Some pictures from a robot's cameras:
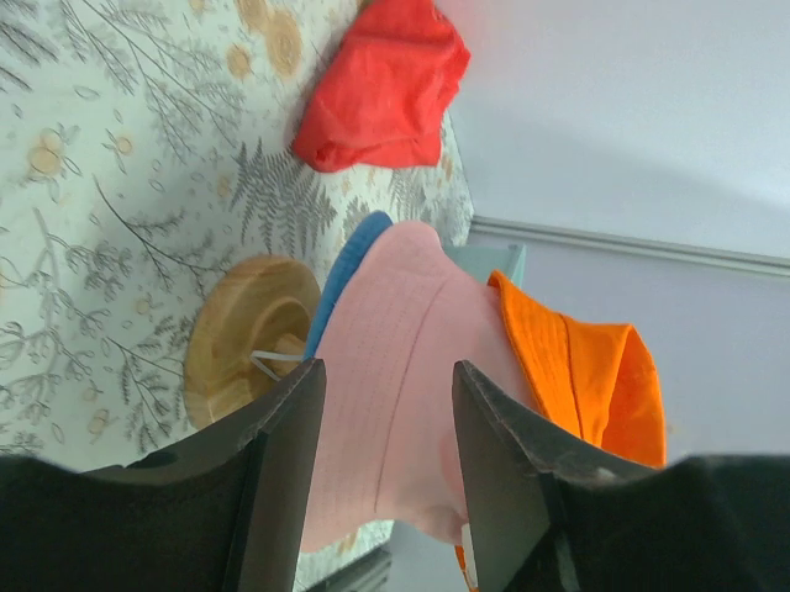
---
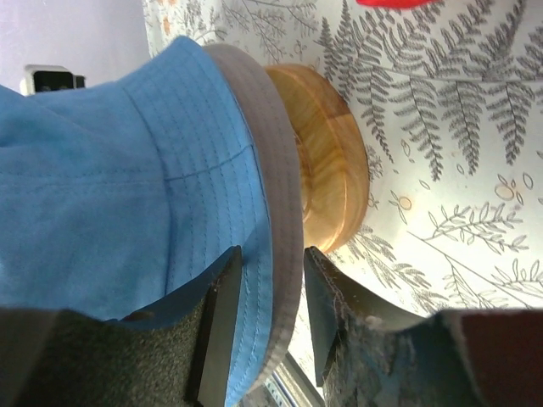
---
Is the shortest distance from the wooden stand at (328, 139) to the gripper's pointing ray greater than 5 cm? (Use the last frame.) No
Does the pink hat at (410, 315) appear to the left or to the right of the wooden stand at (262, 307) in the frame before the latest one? Right
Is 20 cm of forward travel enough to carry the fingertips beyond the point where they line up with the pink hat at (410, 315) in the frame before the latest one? Yes
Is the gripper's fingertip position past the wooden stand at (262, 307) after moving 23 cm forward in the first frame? Yes
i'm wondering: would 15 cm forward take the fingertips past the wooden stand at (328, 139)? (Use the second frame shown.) Yes
